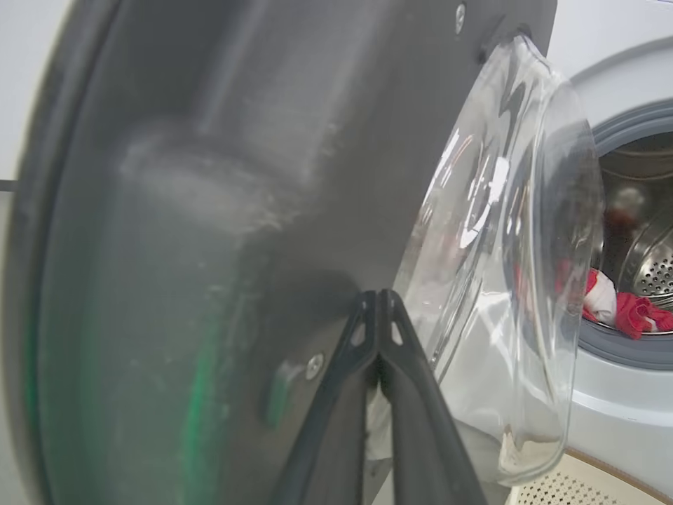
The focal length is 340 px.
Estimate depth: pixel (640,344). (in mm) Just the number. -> 423
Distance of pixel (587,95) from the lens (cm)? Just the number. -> 36.5
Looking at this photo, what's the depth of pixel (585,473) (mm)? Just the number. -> 474
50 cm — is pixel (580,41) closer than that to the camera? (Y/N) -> Y.
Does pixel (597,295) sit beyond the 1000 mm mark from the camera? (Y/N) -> N.
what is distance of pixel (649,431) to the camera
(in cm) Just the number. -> 41.4
